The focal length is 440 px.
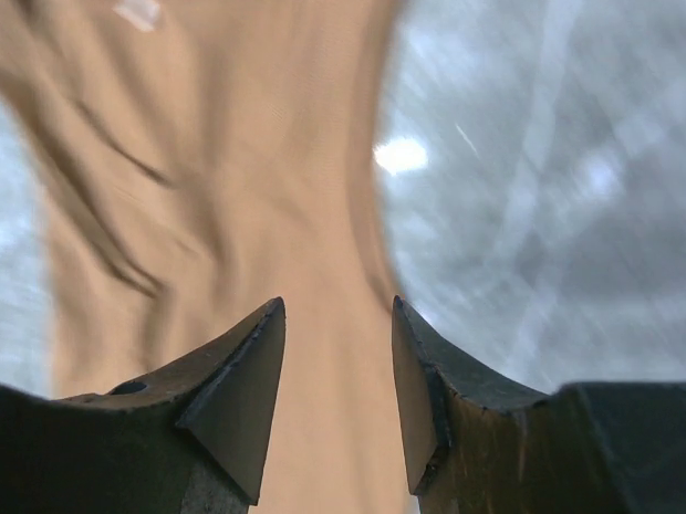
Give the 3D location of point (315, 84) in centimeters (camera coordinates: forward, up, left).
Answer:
(20.3, 8.1, 1.3)

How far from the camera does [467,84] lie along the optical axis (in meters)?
0.18

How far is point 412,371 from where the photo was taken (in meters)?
0.10

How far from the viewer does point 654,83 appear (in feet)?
0.52

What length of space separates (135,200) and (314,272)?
0.387 ft

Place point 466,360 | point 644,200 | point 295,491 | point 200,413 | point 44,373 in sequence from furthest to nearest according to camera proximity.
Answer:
1. point 44,373
2. point 295,491
3. point 644,200
4. point 466,360
5. point 200,413

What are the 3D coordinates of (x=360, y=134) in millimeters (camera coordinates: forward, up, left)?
(201, 57, -8)

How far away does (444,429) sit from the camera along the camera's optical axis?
6.3 cm

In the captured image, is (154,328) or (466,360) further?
(154,328)

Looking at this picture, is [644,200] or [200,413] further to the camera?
[644,200]

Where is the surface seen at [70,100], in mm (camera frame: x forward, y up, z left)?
(255, 92, 160)

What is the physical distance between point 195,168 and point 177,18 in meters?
0.07

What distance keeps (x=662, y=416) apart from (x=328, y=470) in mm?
243

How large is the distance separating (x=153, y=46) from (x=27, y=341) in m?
0.23

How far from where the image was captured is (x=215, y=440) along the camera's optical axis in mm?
77

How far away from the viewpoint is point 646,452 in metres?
0.03

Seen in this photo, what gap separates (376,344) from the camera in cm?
21.9

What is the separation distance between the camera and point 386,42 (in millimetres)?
188

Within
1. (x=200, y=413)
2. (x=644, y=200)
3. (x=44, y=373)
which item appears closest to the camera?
(x=200, y=413)

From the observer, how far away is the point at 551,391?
0.637ft

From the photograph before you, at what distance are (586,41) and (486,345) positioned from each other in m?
0.13

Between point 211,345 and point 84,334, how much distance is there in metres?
0.24

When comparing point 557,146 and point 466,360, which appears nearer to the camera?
point 466,360
